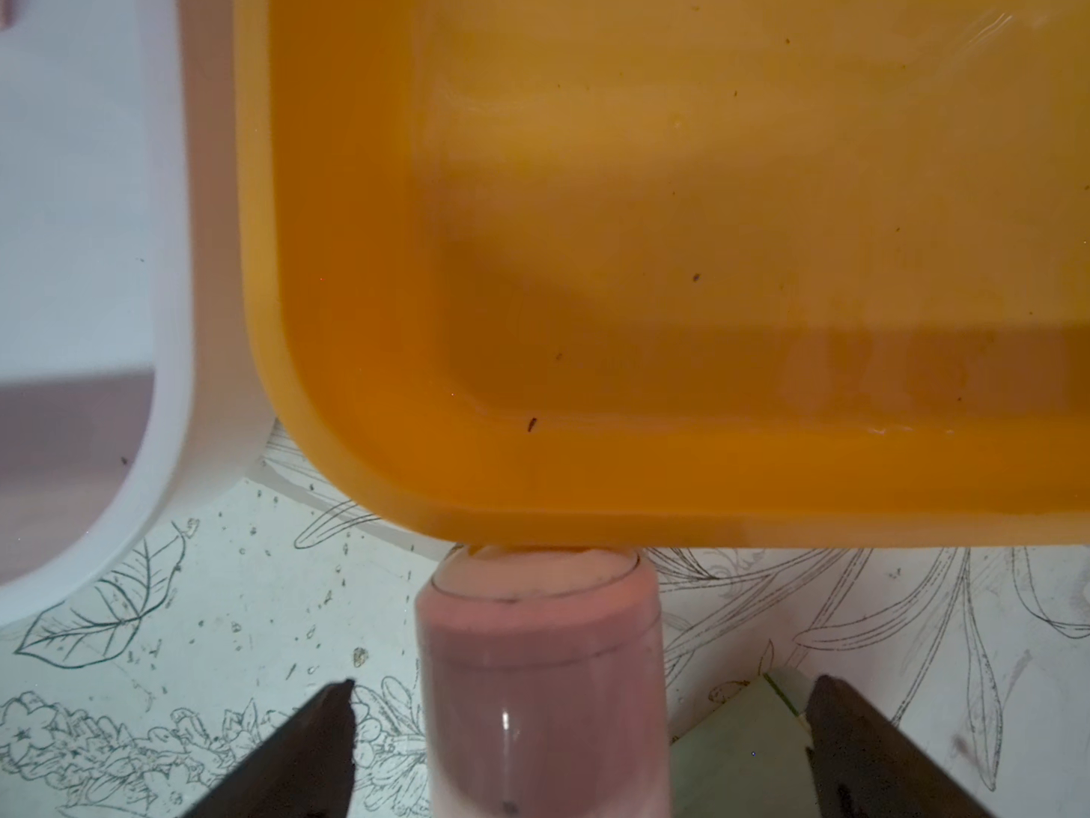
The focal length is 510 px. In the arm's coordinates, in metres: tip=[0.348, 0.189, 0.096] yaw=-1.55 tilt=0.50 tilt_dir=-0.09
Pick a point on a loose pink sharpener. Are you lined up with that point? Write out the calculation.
Loose pink sharpener: pixel (545, 723)
Spot straight below the gripper: (585, 710)
Offset right in the picture ≈ -0.008 m
Offset up in the picture ≈ -0.002 m
Picture right, in the arm's axes = (cos(yaw), sin(yaw)) = (cos(-1.55), sin(-1.55)) = (0.021, -1.000)
Picture up, in the arm's axes = (-sin(yaw), cos(yaw)) = (1.000, 0.021)
Move = offset right × picture right + offset up × picture up = -0.008 × (0.021, -1.000) + (-0.002) × (1.000, 0.021) = (-0.002, 0.008) m
Goal = tip + move = (0.348, 0.189) + (-0.002, 0.008) = (0.346, 0.197) m
Distance to move = √((-0.002)² + 0.008²) = 0.008 m
Lined up (within 0.02 m)? 0.008 < 0.02, so yes
